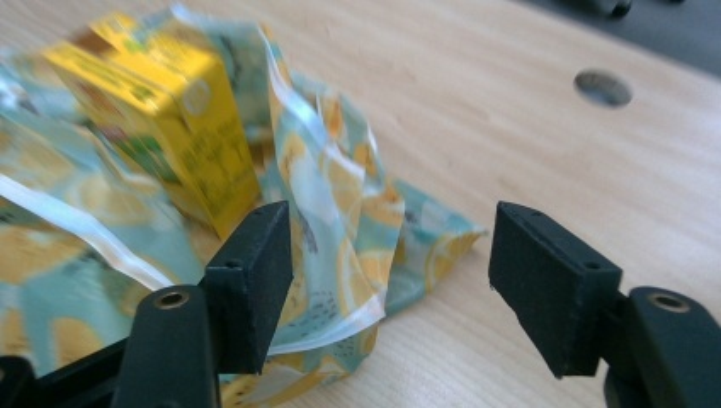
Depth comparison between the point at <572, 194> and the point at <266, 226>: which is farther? point at <572, 194>
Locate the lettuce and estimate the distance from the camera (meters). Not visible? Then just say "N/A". N/A
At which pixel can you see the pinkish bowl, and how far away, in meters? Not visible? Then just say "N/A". N/A
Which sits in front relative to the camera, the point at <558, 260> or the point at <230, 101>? point at <558, 260>
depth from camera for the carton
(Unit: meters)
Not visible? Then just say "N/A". 0.15
